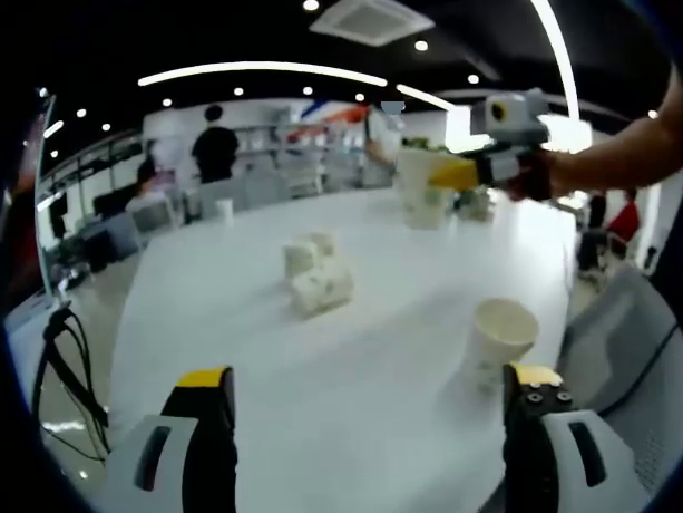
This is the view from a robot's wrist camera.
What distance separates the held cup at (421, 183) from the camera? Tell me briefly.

The range from the camera to the held cup at (421, 183) is 222 mm.

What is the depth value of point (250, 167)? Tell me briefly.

The range from the camera to point (250, 167) is 4576 mm.

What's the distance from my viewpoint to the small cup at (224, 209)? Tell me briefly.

From where the picture was taken, the small cup at (224, 209) is about 861 mm away.

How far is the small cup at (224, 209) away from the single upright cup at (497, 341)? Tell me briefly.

The small cup at (224, 209) and the single upright cup at (497, 341) are 962 mm apart.

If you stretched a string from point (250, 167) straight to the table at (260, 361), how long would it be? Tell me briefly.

The straight-line distance between point (250, 167) and the table at (260, 361) is 5115 mm.

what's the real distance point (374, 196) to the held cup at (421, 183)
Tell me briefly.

Going straight from point (374, 196) to the held cup at (421, 183) covers 1029 mm.

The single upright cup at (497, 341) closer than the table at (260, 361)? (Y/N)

Y.

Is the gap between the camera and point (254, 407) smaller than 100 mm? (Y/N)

N.

